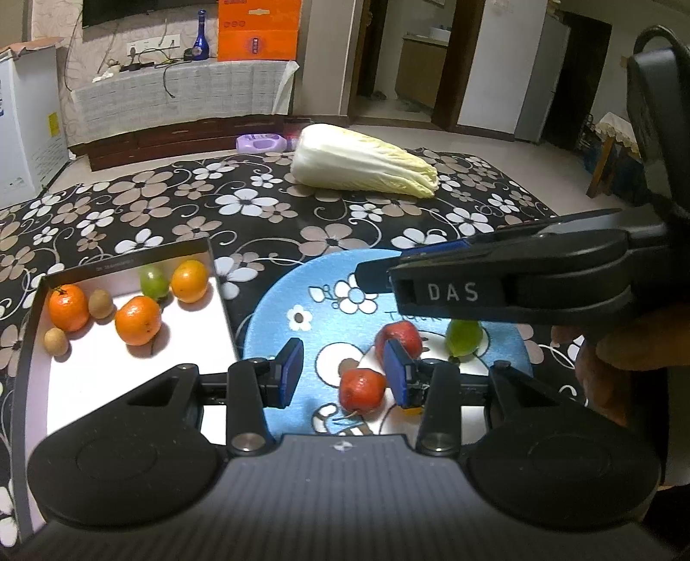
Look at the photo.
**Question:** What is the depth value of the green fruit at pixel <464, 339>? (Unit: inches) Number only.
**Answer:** 9.1

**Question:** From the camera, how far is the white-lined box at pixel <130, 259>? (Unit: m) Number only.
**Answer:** 0.235

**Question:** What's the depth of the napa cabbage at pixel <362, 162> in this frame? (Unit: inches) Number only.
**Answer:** 15.6

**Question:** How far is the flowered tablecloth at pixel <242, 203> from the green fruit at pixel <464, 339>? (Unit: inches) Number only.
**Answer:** 11.8

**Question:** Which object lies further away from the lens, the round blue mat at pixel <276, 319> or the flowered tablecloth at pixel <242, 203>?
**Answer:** flowered tablecloth

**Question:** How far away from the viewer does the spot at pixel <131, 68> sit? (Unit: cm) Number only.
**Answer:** 129.5

